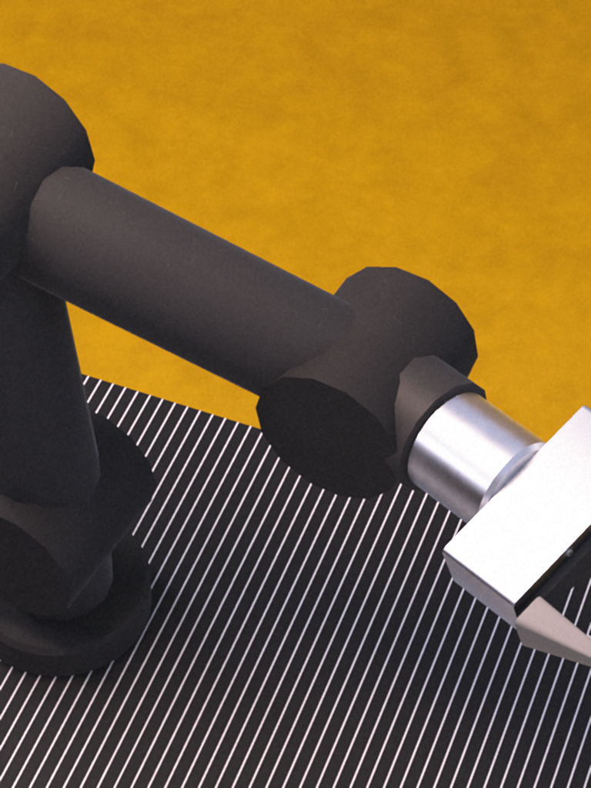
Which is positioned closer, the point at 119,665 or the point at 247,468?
the point at 119,665

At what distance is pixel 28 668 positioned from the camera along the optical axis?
158.0 cm

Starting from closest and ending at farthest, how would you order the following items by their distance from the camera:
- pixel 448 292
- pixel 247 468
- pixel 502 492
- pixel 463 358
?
pixel 502 492, pixel 463 358, pixel 247 468, pixel 448 292

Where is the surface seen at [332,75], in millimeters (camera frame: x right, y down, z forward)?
(58, -495, 3297)

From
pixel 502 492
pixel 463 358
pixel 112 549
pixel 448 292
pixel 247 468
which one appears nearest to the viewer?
pixel 502 492

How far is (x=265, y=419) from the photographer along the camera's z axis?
4.532 ft

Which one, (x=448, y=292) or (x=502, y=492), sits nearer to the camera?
(x=502, y=492)

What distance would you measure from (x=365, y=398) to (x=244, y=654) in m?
0.35

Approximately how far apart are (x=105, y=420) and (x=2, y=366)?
0.534 feet

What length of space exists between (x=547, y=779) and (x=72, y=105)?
1910 millimetres

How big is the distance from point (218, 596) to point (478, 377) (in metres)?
1.30

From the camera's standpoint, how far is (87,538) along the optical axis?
1496mm

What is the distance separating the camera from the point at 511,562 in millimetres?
1273

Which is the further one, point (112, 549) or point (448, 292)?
point (448, 292)

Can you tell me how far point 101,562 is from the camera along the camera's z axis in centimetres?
153.4

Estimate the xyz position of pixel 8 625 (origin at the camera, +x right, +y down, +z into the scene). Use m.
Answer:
(-0.213, 0.172, 1.575)

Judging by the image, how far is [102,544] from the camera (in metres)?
1.51

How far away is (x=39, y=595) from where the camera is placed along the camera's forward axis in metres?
1.52

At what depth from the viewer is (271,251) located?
9.970ft

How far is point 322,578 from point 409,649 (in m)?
0.09

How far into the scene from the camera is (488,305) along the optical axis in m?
2.98

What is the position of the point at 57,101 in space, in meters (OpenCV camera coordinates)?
(-0.148, -0.182, 1.316)

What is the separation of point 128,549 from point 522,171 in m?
1.67
